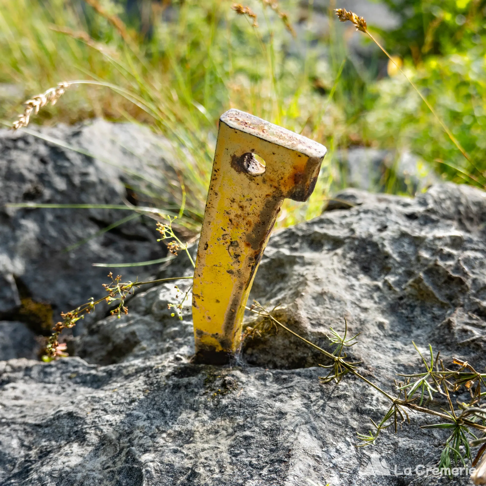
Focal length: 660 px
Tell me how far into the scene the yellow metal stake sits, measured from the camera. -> ~0.31 meters
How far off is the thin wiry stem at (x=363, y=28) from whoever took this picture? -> ~0.37 meters
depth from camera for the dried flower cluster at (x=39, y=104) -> ~0.35 meters
